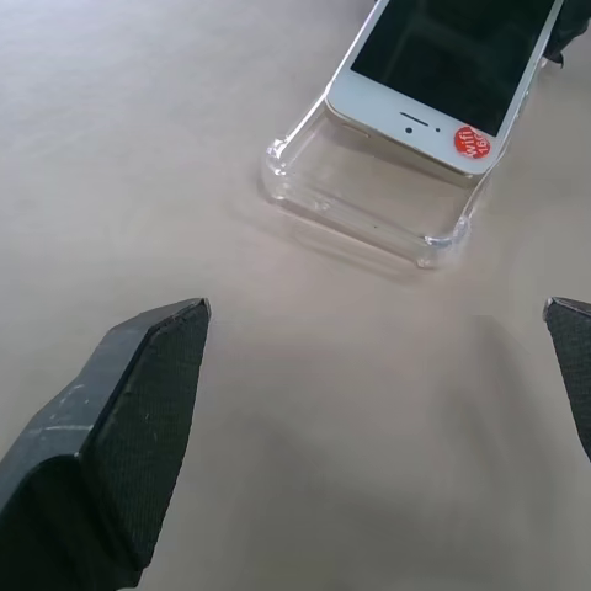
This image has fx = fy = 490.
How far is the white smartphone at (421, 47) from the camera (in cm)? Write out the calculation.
Physical size ~ 5.6 cm
Edges: (365, 23), (526, 93)
Apparent size = sqrt((526 - 365)**2 + (93 - 23)**2) = 176 px
Depth = focal length * physical size / apparent size = 490 * 5.6 / 176 = 15.6 cm
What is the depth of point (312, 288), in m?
0.13
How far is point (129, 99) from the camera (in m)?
0.15
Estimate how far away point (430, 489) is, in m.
0.10
